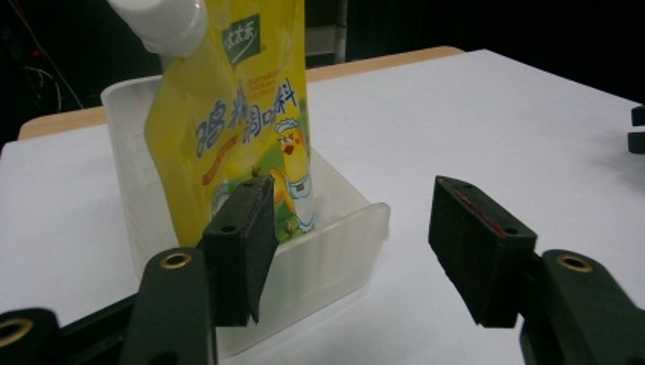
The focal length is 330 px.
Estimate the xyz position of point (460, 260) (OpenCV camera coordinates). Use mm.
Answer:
(37, 21, 86)

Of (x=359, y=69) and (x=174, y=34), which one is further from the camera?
(x=359, y=69)

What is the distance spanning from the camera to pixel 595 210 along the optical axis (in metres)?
0.308

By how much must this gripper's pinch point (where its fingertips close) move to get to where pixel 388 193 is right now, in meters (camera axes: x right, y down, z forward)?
(0.054, 0.005, 0.204)

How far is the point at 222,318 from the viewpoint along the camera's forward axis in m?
0.074

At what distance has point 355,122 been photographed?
1.383ft

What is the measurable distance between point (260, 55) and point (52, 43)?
5.835 feet

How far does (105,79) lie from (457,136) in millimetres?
1694

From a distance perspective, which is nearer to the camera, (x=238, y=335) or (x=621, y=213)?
(x=238, y=335)

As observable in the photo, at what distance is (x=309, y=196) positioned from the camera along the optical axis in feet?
0.767

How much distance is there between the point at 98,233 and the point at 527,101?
22.20 inches

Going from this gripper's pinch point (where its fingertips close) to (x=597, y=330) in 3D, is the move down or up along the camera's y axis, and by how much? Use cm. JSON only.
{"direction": "down", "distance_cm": 1.6}

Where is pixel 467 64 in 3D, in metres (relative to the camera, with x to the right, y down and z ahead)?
(0.271, -0.217, 0.605)

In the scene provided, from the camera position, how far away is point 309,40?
5.712 feet

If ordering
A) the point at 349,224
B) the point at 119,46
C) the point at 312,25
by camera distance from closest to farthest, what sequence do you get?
the point at 349,224
the point at 119,46
the point at 312,25

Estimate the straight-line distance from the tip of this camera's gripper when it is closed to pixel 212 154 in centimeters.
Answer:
6.9

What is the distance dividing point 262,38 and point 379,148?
23.2 cm

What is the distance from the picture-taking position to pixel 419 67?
1.908ft

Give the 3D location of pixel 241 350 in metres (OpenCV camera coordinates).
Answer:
(-0.048, 0.102, 0.198)

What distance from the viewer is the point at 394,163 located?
35.5 centimetres

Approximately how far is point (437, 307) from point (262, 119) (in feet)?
0.562

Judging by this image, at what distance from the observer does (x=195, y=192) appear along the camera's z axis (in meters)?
0.127

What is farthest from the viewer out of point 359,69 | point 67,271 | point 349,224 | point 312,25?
point 312,25

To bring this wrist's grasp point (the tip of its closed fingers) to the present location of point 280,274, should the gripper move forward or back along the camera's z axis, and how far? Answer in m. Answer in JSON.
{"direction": "forward", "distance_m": 0.054}

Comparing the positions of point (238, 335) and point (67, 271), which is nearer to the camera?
point (238, 335)

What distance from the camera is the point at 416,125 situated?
0.419 m

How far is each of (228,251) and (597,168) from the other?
0.437 metres
